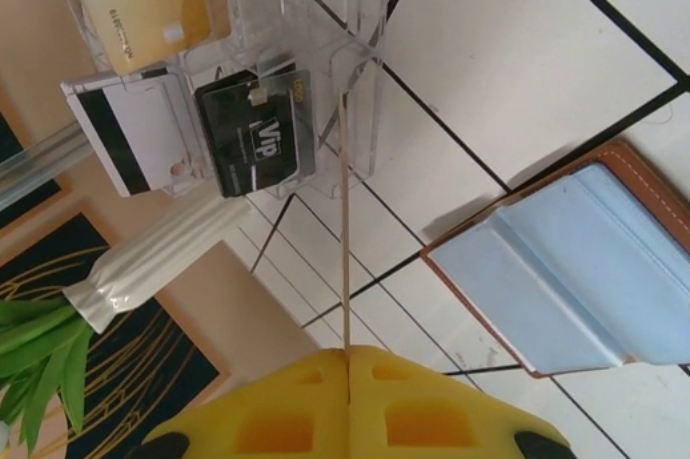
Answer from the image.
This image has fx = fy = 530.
Should the card holder at pixel (593, 269) go down or up in the frame in order to reach the black VIP card?
up
The gripper's maximum opening is 3 inches. Is the black VIP card too wide to go between the fingers? Return a boolean.
False
To end up at the black VIP card, should the card holder at pixel (593, 269) be nudged left or right?
left
